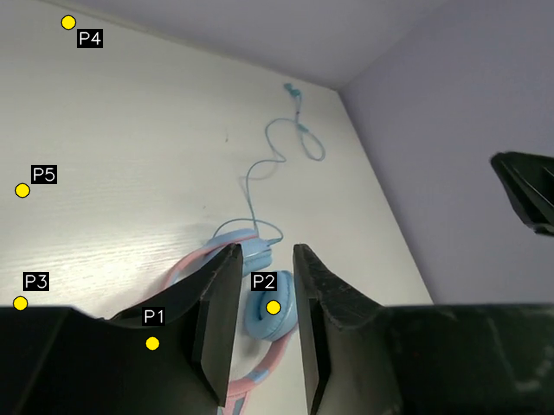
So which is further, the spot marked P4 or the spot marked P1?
The spot marked P4.

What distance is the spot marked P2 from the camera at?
40.1 cm.

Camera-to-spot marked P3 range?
29.2 cm.

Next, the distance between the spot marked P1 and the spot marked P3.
32.4 cm.

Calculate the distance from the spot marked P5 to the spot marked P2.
28.9 cm.

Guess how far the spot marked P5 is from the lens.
33.0 cm.

